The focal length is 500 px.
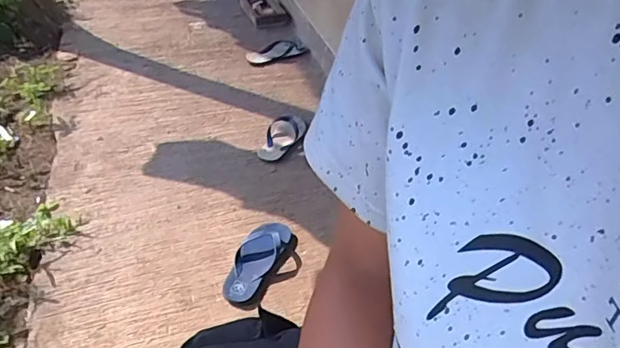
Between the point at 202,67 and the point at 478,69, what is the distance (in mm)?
1969

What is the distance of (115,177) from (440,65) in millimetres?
1444

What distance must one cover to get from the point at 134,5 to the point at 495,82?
262.5 centimetres

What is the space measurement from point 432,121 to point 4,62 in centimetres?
224.0

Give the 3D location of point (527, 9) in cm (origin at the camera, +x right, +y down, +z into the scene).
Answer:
(9.1, -6.9, 21.0)

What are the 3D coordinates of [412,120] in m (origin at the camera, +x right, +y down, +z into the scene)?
(0.051, -0.027, 0.248)

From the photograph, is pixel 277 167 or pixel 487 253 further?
pixel 277 167

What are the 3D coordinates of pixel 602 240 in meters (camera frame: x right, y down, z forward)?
(0.130, 0.029, 0.221)

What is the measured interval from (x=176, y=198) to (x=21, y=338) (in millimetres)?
514

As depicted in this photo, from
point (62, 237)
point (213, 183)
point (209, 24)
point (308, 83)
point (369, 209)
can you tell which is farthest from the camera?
point (209, 24)

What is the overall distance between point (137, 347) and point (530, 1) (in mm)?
1113

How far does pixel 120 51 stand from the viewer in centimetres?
210.2

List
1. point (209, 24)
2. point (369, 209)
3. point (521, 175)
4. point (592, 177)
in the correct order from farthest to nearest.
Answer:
point (209, 24)
point (369, 209)
point (521, 175)
point (592, 177)

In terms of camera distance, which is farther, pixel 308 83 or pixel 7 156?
pixel 308 83

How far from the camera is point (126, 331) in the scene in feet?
3.71

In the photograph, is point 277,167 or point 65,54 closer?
point 277,167

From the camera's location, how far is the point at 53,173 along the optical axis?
1.55 meters

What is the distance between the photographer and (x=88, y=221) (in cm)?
138.8

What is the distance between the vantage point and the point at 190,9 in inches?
97.69

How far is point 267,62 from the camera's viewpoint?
6.800 feet

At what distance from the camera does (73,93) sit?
72.94 inches

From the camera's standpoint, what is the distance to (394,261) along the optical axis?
0.28 m

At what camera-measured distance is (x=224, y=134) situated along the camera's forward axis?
168.4cm
